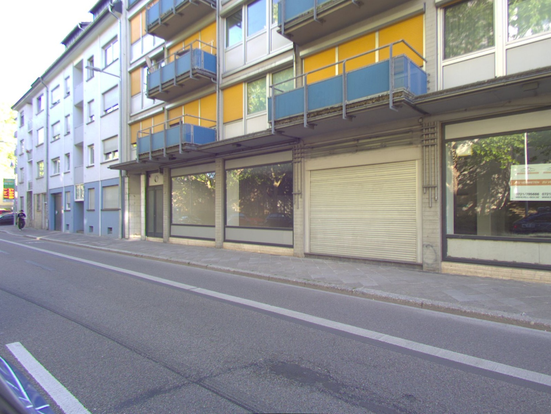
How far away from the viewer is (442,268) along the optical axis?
302 inches

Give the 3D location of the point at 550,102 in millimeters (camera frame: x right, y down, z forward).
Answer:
(5236, -1920, 6345)

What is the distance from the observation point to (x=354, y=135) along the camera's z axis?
9.17 m

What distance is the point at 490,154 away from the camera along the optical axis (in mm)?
11455

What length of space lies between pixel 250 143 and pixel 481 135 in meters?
6.58

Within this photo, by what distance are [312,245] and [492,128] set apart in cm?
543

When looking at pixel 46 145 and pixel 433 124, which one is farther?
pixel 46 145

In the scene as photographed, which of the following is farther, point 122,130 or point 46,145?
point 46,145

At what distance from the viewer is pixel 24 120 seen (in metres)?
35.7

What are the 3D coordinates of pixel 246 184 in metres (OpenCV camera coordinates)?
(-1.61, -1.25, 19.39)

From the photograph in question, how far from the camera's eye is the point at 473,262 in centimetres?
728

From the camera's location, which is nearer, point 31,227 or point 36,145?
point 36,145

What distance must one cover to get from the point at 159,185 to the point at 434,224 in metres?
12.9

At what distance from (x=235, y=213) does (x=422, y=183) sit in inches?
299

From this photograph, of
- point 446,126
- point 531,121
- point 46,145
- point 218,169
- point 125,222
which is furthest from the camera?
point 46,145

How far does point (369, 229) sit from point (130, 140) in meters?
14.9

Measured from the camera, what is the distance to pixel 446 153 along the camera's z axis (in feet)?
25.1

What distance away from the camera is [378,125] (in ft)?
28.7

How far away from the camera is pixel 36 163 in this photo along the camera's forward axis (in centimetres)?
3223

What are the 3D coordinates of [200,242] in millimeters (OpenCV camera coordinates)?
(-3062, 1415, 14224)

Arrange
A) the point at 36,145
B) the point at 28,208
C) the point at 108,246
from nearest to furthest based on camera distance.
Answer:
the point at 108,246 < the point at 36,145 < the point at 28,208

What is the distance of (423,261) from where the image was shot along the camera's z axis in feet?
26.2

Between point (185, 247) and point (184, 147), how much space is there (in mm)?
4246
